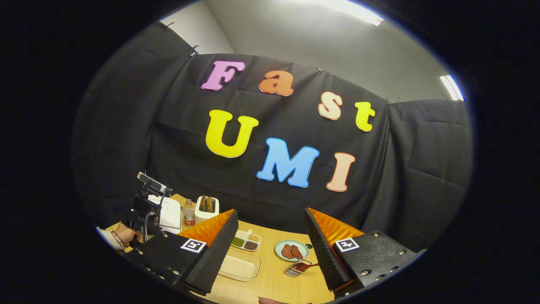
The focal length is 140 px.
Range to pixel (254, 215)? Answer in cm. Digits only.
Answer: 86.3
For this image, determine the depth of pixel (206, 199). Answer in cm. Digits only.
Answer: 62.2
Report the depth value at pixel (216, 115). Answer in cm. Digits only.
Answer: 77.7
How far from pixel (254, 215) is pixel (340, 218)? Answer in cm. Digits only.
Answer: 65.2
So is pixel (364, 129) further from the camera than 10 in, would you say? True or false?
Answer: true
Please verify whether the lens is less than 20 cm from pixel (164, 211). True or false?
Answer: false
